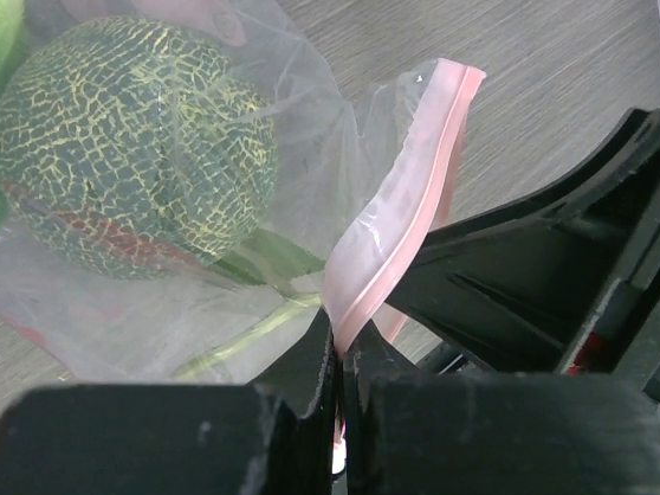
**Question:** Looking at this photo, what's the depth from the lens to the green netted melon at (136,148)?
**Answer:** 23.9 cm.

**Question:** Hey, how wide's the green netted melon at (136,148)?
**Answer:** 14.1 cm.

